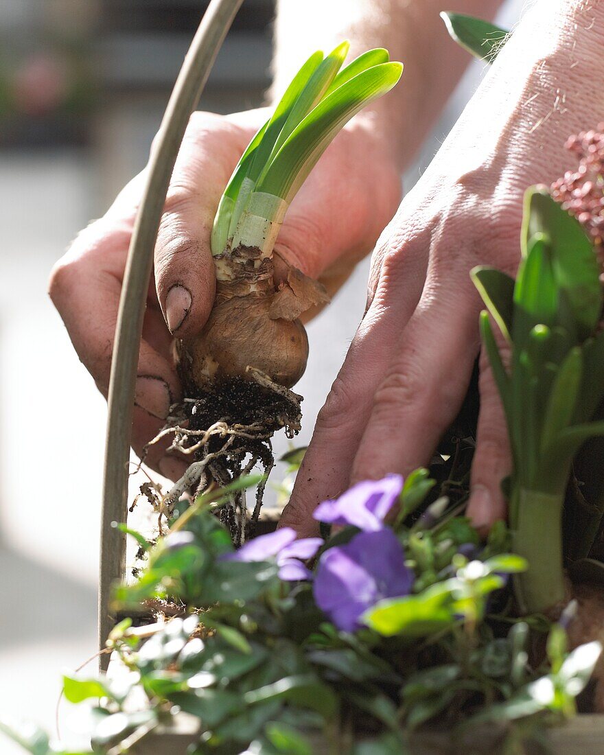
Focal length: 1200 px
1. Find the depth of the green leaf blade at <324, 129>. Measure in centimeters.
The camera is 34.7 cm from the green leaf blade at <324, 129>.
